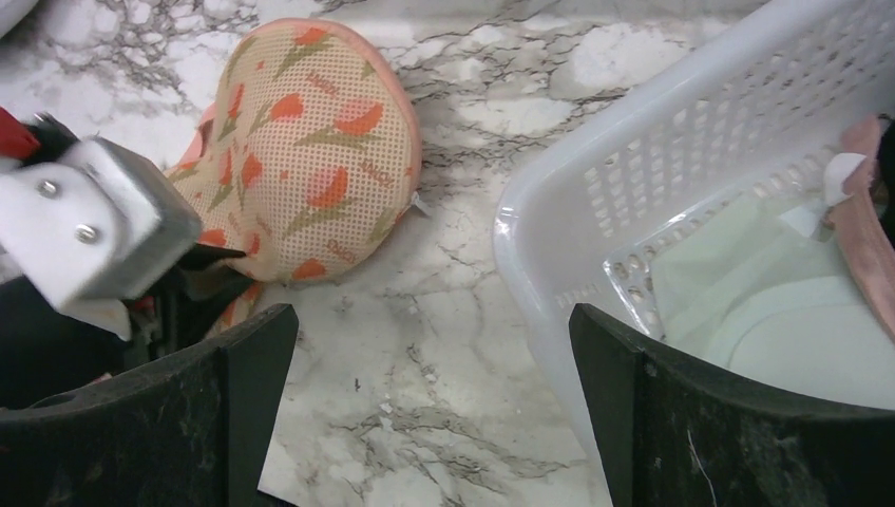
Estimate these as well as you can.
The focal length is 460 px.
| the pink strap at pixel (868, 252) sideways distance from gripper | Right 20 centimetres. |
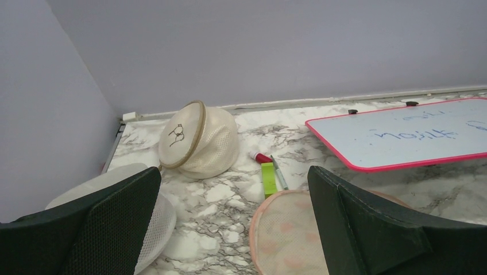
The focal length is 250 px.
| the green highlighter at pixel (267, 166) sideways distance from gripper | Right 6 centimetres. |
